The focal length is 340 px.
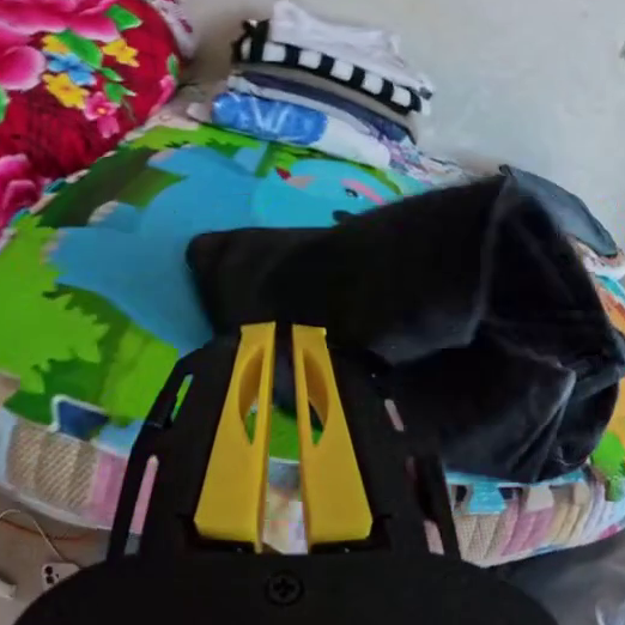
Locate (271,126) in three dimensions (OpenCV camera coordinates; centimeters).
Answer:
(-8.8, -41.4, 68.3)

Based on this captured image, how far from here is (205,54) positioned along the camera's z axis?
0.86 meters

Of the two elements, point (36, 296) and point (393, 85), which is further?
point (393, 85)

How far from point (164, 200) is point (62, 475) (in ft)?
1.23

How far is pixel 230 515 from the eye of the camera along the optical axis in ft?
0.20

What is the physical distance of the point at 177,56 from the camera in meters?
0.66

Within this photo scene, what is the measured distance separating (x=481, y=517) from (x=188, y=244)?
1.491 ft

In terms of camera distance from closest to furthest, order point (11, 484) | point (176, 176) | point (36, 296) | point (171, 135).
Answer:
point (11, 484), point (36, 296), point (176, 176), point (171, 135)

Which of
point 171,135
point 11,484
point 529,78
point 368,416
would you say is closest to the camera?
point 368,416

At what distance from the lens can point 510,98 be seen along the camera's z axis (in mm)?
932

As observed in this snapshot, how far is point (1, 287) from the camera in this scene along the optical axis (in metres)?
0.26

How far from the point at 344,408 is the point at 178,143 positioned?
673mm

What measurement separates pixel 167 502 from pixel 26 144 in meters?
0.45

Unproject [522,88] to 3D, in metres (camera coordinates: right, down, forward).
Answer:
(0.740, -0.779, 0.895)

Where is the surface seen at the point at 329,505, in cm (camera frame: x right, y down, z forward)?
(0.4, 4.0, 6.4)

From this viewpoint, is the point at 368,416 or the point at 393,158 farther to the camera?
the point at 393,158

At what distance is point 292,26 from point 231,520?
3.218ft

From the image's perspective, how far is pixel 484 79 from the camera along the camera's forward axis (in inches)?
35.46

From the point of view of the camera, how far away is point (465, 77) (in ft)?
2.97

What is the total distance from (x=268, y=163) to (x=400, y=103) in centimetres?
35.7

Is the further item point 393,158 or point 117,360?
point 393,158

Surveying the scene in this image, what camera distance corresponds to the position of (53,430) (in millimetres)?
222

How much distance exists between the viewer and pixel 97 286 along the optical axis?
0.31 m
